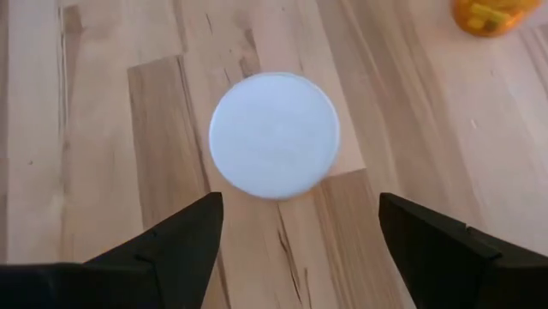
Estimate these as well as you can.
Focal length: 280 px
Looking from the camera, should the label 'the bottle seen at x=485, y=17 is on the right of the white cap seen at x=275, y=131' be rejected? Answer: no
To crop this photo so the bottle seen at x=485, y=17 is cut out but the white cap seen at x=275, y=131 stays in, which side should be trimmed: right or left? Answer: right
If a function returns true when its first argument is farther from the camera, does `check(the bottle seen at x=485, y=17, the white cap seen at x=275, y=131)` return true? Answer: yes
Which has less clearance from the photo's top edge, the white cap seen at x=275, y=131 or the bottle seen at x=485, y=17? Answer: the bottle
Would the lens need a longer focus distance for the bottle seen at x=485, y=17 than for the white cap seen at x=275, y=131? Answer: yes
